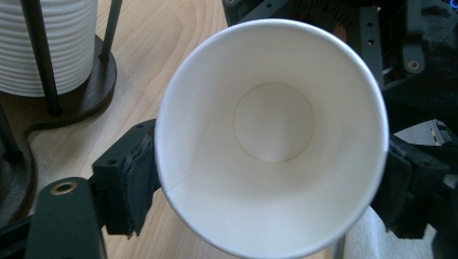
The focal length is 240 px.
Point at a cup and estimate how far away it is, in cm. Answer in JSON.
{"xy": [272, 134], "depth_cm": 12.6}
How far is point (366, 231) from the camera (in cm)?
25.2
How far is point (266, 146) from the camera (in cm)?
12.9
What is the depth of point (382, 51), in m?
0.137
